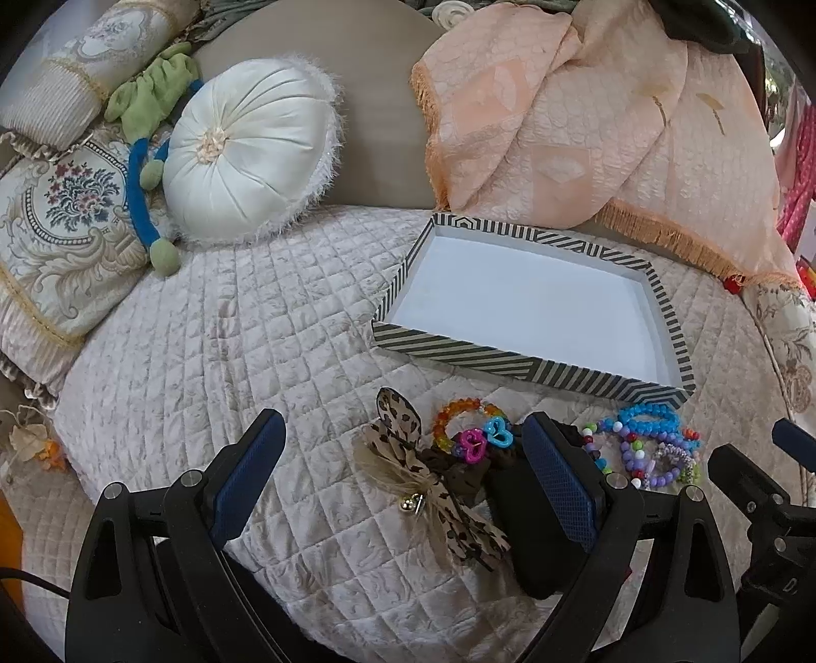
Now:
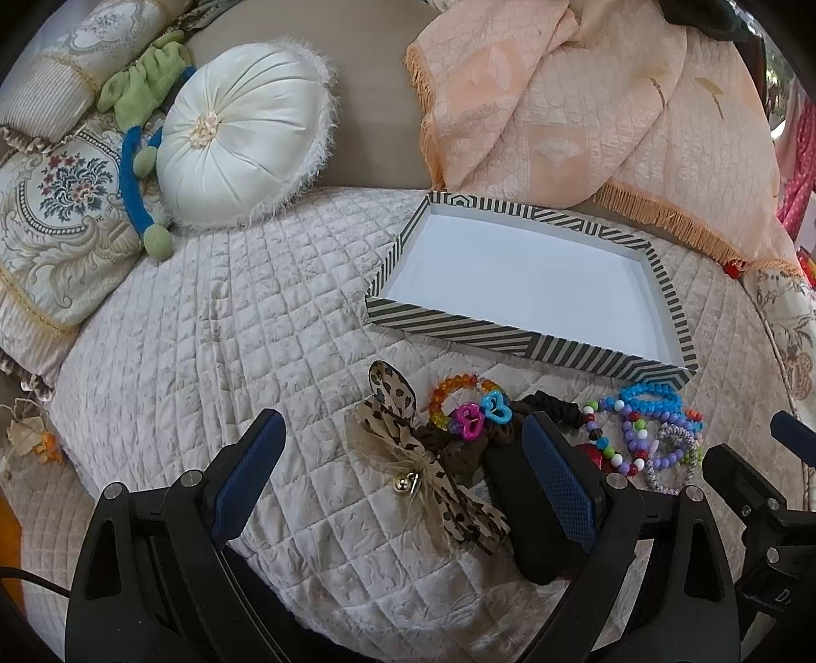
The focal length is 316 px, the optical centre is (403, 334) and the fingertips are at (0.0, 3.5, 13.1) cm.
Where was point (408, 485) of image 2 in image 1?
[413, 505]
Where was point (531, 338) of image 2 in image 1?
[532, 363]
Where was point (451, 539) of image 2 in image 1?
[454, 556]
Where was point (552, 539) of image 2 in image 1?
[550, 554]
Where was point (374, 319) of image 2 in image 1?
[380, 343]
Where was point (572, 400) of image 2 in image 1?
[571, 422]
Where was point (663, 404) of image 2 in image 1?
[661, 424]
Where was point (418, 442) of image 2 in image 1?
[423, 465]
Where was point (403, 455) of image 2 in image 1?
[409, 477]
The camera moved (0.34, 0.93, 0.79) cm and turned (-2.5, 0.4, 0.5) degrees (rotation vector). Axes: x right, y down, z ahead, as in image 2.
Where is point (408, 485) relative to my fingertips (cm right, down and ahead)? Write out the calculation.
Same point in image 1: (413, 505)
Lens distortion: too large to triangulate
Estimated depth ~ 19.0 cm
Right of the camera ~ 0.3 cm
Down from the camera ~ 9.9 cm
From the fingertips = (right, down, depth) - fingertips = (0.3, 9.9, 19.0) - (0.0, 3.5, 13.1) = (0.3, 6.4, 5.9) cm
Would closing now pinch that exact spot? no
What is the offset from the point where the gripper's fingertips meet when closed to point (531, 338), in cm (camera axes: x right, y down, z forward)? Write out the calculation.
Same point in image 1: (532, 363)
Lens distortion: too large to triangulate
Estimated depth ~ 24.1 cm
Right of the camera ~ 10.3 cm
Down from the camera ~ 0.4 cm
From the fingertips = (right, down, depth) - fingertips = (10.3, 0.4, 24.1) - (0.0, 3.5, 13.1) = (10.3, -3.1, 11.0) cm
Would closing now pinch that exact spot? no
